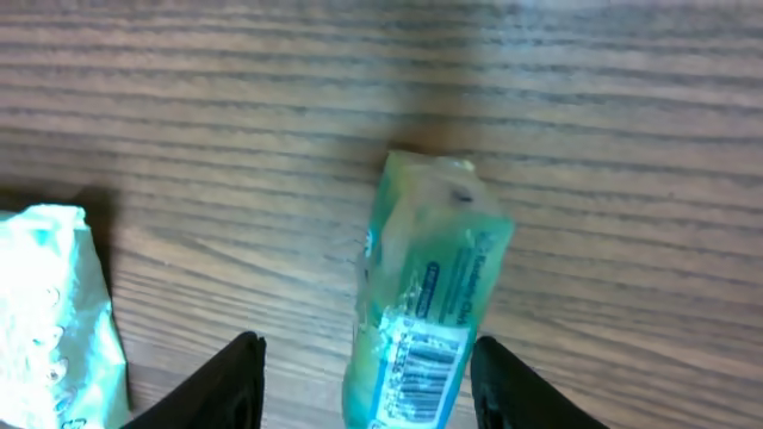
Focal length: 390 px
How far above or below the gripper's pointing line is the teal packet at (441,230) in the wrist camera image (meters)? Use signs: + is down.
-0.036
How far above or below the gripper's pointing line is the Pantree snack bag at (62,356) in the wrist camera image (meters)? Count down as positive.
0.039
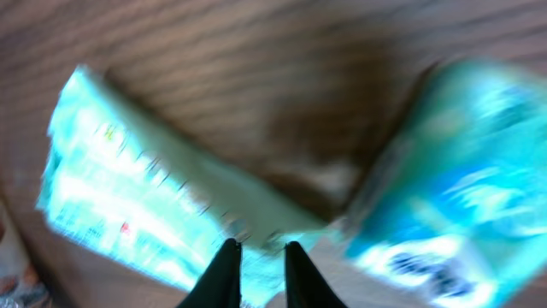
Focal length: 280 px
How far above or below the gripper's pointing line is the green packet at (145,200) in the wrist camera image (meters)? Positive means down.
-0.008
